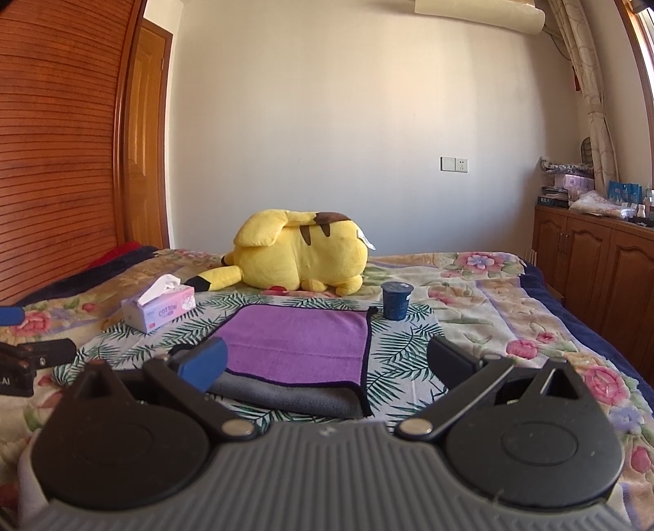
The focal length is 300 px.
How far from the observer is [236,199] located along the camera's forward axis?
5.757 ft

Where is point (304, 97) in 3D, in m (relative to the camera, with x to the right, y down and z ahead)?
(-0.139, -0.975, 1.533)

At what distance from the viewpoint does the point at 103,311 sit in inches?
22.02

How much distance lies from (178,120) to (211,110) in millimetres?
264

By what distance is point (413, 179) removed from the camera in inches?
62.29

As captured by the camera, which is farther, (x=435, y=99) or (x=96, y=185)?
(x=435, y=99)

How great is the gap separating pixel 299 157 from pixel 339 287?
43.56 inches

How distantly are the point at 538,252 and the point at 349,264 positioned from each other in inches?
54.34

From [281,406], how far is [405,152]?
153.8 centimetres

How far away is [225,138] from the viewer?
5.435 feet

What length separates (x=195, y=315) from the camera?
0.58 meters

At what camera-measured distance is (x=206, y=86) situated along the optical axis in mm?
1574

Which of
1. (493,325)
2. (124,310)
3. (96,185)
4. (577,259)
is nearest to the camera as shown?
(124,310)

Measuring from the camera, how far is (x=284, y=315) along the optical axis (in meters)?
0.58

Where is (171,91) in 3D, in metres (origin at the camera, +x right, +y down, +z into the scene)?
(-1.080, -1.206, 1.606)

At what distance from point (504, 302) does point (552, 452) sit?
2.455 feet

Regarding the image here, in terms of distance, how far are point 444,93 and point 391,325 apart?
149.4 cm

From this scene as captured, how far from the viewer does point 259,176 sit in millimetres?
1697

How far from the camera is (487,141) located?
145.1cm

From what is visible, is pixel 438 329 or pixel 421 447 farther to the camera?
pixel 438 329

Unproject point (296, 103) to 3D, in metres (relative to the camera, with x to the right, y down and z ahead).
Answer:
(-0.189, -0.943, 1.550)

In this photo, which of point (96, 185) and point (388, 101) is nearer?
point (96, 185)

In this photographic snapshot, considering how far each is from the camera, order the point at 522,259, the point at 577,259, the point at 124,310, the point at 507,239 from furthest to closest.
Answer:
1. the point at 507,239
2. the point at 577,259
3. the point at 522,259
4. the point at 124,310
